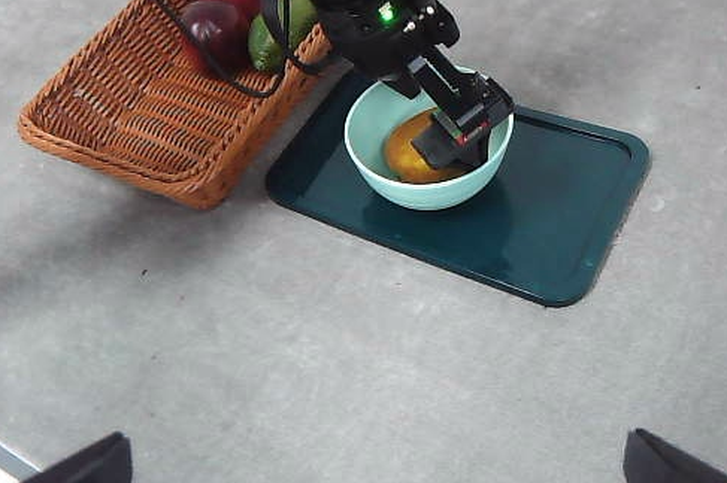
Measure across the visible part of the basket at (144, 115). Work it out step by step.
True size ≈ 17.7 cm
Edges: (69, 60), (256, 153)
Size in pixels = √((256 - 69)² + (153 - 60)²) = 209 px
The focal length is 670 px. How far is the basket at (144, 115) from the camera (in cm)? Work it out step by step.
Distance = focal length · true size / size in pixels = 670 · 17.7 / 209 = 56.7 cm
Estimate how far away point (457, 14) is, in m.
0.623
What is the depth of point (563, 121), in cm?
52.7
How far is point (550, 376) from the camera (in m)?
0.426
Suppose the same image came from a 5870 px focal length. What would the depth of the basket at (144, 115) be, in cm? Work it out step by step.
Distance = focal length · true size / size in pixels = 5870 · 17.7 / 209 = 497.1 cm
